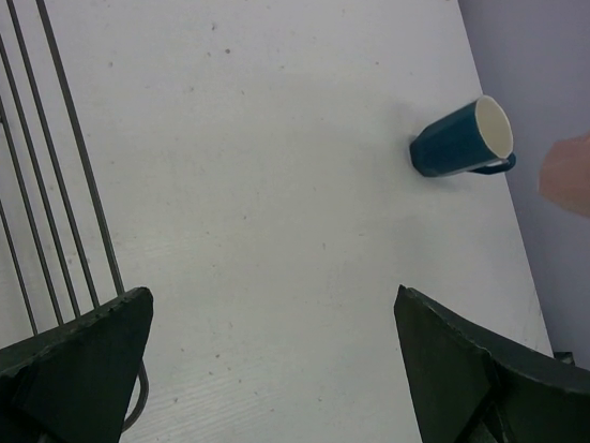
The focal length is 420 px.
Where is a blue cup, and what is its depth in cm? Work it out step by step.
Location: (470, 139)
Endpoints: (447, 116), (475, 171)
Apparent size = √((475 − 447)² + (171 − 116)²) = 62 px
True size ≈ 8.1 cm
Distance = focal length × true size / apparent size = 420 × 8.1 / 62 = 54.9 cm
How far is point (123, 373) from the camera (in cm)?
12.5
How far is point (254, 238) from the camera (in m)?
0.41
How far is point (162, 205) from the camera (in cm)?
36.7
